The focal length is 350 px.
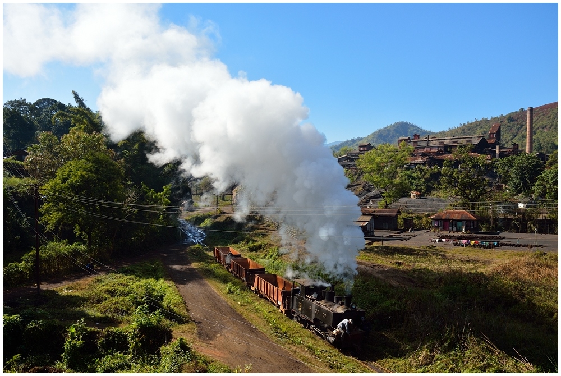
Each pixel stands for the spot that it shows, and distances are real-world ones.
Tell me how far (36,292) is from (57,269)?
20.4ft

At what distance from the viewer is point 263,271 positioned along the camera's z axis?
2752cm

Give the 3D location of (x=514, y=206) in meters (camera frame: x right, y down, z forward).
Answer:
(34.91, 2.80, 51.97)

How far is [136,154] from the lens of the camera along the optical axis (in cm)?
5362

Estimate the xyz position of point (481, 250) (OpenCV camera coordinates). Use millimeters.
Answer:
(21255, 6611, 36844)

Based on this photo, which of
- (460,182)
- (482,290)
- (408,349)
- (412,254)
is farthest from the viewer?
(460,182)

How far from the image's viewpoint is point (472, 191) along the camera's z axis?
56.2 meters

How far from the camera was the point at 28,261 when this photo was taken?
27.1 m

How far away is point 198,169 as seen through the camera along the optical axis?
117 ft

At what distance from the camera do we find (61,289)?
25.5 metres

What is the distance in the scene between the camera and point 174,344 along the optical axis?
609 inches

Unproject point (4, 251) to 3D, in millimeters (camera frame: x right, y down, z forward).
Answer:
(-26104, 6016, 32938)

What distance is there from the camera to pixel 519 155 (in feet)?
229

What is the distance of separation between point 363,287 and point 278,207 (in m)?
8.24

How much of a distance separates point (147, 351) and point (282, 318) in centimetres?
787

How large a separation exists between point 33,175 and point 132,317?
108 ft

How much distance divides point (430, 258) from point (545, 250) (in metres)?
11.7

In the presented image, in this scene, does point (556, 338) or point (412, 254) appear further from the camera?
point (412, 254)

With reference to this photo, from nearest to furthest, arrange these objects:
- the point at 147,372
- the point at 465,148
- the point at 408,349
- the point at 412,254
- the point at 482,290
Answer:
the point at 147,372
the point at 408,349
the point at 482,290
the point at 412,254
the point at 465,148

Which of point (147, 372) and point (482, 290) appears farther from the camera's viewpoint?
point (482, 290)

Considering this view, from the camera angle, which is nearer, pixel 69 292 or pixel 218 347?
pixel 218 347

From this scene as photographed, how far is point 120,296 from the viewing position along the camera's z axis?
23438 millimetres

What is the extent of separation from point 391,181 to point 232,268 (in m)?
39.7
